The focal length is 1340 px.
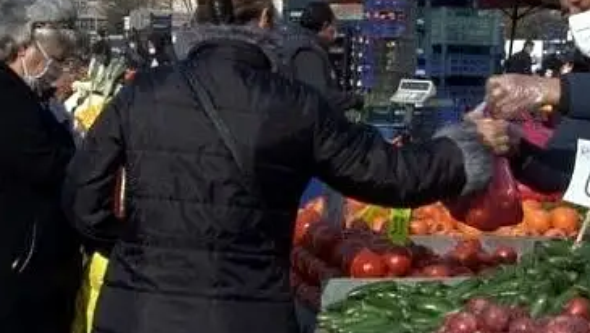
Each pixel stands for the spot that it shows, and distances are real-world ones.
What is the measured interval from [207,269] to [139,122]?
1.24ft

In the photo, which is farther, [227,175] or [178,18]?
[178,18]

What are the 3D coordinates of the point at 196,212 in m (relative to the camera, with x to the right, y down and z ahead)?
(-0.23, 0.11, 3.11)

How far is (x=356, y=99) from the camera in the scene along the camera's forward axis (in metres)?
8.27

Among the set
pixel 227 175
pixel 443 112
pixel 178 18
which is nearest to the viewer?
pixel 227 175

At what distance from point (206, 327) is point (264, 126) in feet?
1.59

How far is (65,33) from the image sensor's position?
4122 mm

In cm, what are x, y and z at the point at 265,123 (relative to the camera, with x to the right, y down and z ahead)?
(-7, -10, 309)

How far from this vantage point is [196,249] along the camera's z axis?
3.12 meters

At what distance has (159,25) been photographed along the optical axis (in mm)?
29168

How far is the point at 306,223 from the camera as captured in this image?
593cm

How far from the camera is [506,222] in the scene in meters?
4.17

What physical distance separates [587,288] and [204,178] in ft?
4.40

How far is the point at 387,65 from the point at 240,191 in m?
14.0

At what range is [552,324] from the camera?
11.4ft

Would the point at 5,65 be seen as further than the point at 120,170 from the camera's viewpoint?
Yes

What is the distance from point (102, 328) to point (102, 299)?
75mm

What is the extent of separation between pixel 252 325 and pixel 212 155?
1.36 feet

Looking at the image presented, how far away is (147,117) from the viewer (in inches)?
124

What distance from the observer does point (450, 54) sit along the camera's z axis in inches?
539

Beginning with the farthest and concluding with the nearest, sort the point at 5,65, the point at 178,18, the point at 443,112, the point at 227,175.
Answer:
the point at 178,18
the point at 443,112
the point at 5,65
the point at 227,175

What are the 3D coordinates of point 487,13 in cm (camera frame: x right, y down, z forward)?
(203, -161, 1404)

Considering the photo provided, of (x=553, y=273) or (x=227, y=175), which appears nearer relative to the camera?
(x=227, y=175)
